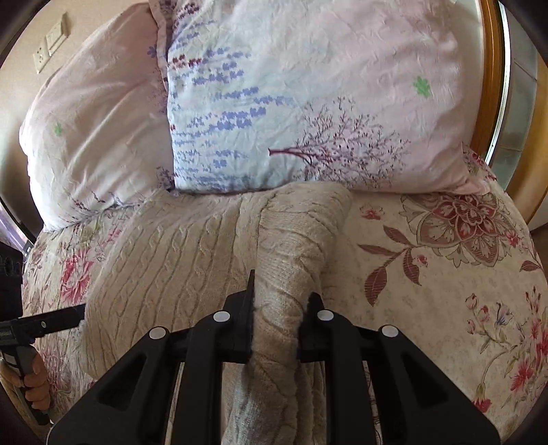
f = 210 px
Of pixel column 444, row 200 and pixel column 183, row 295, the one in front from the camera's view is pixel column 183, row 295.
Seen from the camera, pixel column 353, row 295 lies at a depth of 6.3 inches.
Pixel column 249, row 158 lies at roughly 8.4 inches from the camera.
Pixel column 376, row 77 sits 5.7 inches from the camera.
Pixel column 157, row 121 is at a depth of 9.4 inches.
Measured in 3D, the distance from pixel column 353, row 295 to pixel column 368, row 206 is 4.2 inches.
